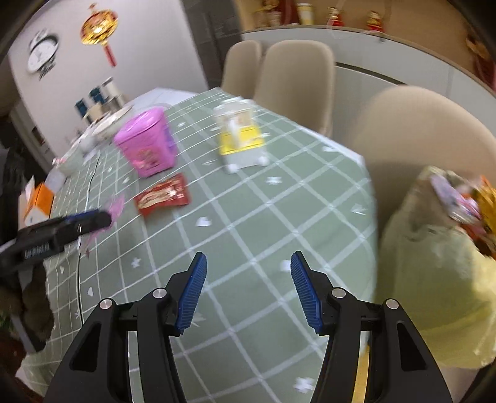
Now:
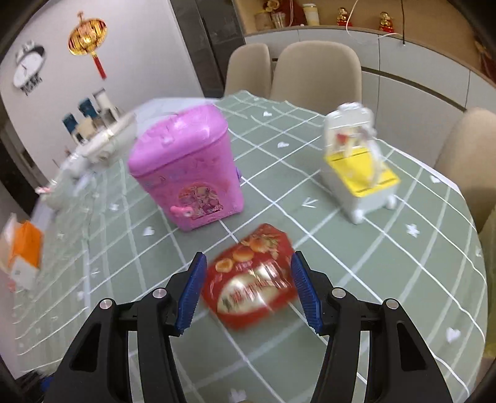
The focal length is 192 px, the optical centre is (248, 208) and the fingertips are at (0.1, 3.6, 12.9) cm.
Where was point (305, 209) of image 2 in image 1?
[203, 166]
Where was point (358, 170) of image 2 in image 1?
[235, 140]
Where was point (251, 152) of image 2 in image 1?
[194, 134]
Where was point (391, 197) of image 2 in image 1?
[262, 158]
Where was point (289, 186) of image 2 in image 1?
[202, 153]
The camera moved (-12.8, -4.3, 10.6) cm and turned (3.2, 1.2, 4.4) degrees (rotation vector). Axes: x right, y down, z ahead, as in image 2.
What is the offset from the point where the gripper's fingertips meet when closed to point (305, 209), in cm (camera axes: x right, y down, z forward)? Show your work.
In image 1: (203, 166)
Lens distortion: small
Without the rotation = (203, 166) rotated by (-3.2, -1.2, -4.4) degrees = (197, 181)
Parallax in x = 197 - 305 = -108 px
Pixels from centre = 197 - 248 = -51 px
Depth = (focal length × move right - pixels from centre × move ahead) / parallax = (192 × (-12.8) - (-51) × 10.6) / (-108) = (-2457.6 - (-540.6)) / (-108) = -1917 / (-108) = 17.8 cm
Right of the camera = (x - centre x) × depth / focal length = (305 - 248) × 17.8 / 192 = 5.3 cm
Down from the camera = (y - centre y) × depth / focal length = (209 - 208) × 17.8 / 192 = 0.1 cm
From the fingertips = (right, down, depth) - fingertips = (5.3, 0.1, 17.8) - (0.1, 3.6, 12.9) = (5.2, -3.5, 4.9) cm
Between the fingers? no
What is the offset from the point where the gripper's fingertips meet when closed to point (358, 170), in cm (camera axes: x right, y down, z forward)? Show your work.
In image 1: (235, 140)
Lens distortion: too large to triangulate
Depth by eye ≈ 14.8 cm
Right of the camera ≈ 9.7 cm
Down from the camera ≈ -3.3 cm
From the fingertips = (right, down, depth) - fingertips = (9.7, -3.3, 14.8) - (0.1, 3.6, 12.9) = (9.6, -6.9, 1.9) cm
Between the fingers? no
